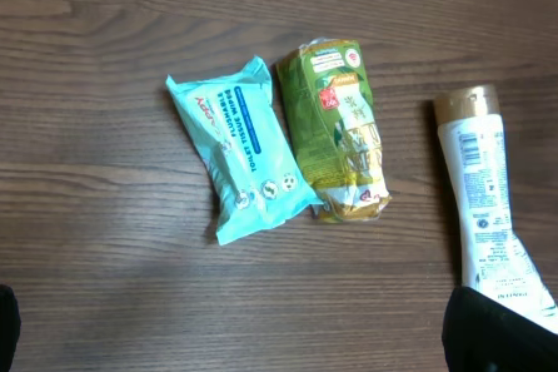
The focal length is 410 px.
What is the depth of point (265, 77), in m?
0.31
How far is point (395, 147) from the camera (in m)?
0.35
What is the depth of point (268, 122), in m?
0.29
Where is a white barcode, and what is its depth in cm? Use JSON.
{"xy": [468, 143], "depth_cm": 32.5}
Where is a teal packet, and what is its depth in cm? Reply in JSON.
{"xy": [224, 105], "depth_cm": 28.6}
